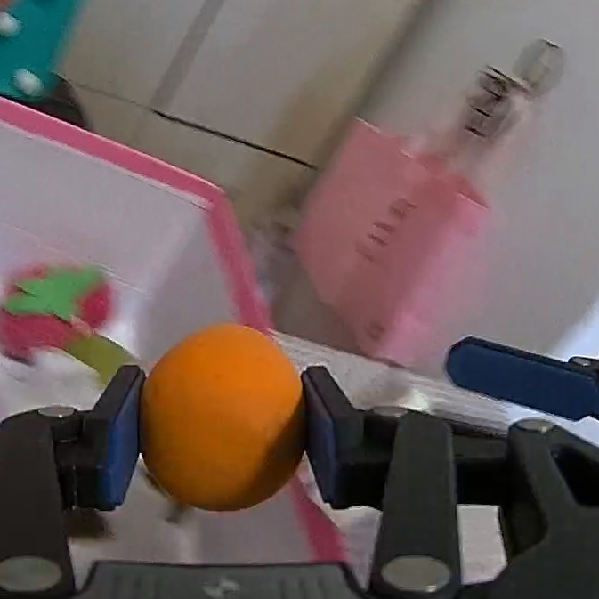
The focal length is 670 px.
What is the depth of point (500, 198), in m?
0.868
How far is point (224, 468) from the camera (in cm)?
12.8
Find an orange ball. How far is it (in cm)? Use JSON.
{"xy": [220, 409], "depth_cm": 12.9}
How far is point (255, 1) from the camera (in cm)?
104.2
